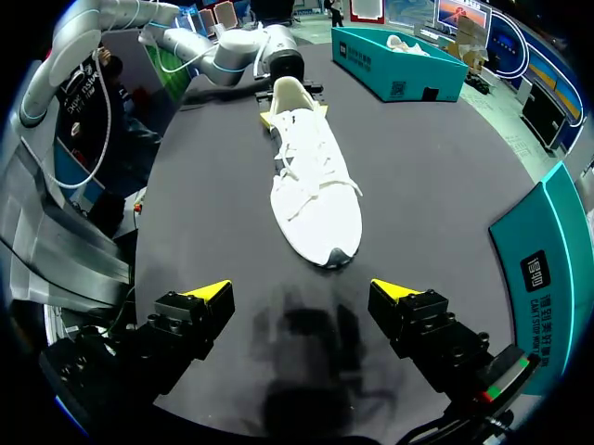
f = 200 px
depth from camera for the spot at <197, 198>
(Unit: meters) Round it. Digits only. 0.32
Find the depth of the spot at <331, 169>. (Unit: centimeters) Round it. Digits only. 22
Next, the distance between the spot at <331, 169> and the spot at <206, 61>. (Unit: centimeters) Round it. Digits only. 49
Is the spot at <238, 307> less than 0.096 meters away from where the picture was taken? no
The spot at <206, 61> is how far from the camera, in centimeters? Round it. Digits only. 37
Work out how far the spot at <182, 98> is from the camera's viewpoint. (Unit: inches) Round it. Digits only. 23
